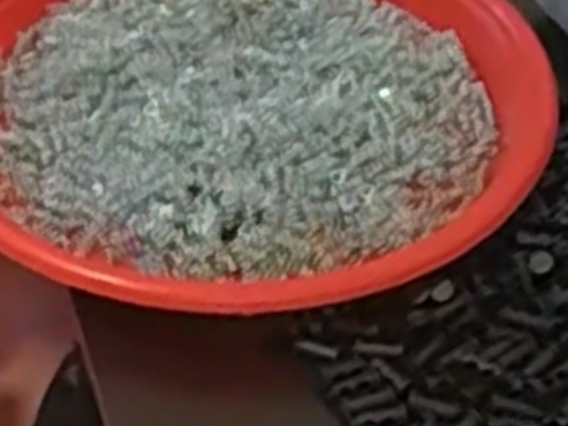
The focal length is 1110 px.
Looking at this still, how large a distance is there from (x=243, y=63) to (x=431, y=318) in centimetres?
14.5

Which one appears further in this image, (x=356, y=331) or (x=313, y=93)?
(x=313, y=93)

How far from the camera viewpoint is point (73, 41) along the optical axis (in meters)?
0.456

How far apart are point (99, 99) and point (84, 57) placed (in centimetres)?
2.5

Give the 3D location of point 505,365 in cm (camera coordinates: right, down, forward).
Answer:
(7.0, 4.8, 35.7)

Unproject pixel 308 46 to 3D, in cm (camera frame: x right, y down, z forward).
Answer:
(1.0, -6.9, 46.5)

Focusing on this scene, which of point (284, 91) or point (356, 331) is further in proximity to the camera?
point (284, 91)

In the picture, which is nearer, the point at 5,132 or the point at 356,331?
the point at 356,331

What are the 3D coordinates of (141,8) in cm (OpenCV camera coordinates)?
(-6.1, -8.7, 47.5)

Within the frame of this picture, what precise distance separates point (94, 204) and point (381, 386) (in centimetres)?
12.4

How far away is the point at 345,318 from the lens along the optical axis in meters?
0.364

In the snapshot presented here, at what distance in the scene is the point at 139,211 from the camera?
39.4 centimetres

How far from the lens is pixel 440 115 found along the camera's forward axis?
446 millimetres

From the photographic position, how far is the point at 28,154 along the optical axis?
1.384ft

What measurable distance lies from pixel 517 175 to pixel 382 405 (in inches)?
3.93

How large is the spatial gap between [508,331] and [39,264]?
6.07 inches

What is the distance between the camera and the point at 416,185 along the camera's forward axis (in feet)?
1.361

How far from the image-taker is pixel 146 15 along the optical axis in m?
0.469

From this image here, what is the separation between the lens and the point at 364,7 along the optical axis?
494 millimetres

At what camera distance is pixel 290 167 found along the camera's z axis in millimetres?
401

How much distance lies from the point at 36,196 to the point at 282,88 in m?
0.106
